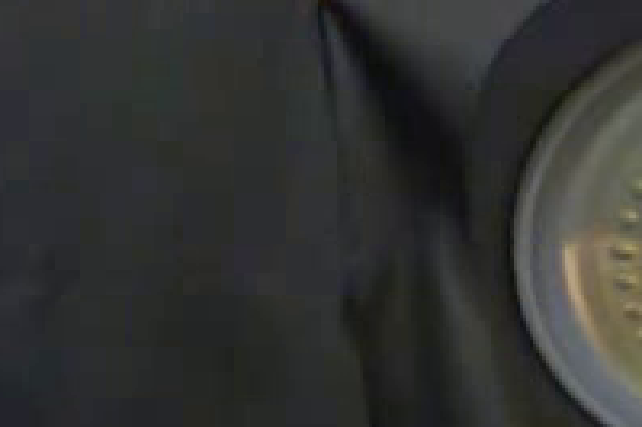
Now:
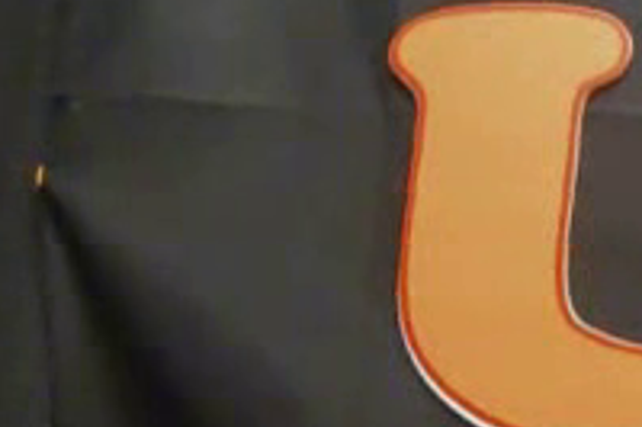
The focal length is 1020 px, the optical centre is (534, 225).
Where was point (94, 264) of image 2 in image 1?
[371, 47]
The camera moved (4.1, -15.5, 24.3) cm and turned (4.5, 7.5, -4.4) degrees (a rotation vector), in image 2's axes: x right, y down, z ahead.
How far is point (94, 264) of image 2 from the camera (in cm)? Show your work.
Same point in image 1: (371, 47)
Lens distortion: too large to triangulate
Estimated depth ≈ 62.6 cm
